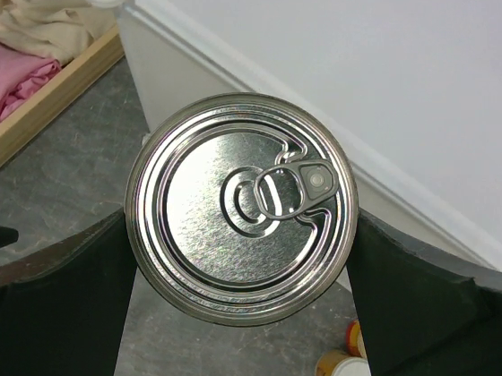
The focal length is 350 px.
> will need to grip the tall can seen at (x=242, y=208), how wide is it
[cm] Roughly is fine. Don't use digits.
eight centimetres
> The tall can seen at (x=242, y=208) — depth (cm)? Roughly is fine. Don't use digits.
thirteen centimetres
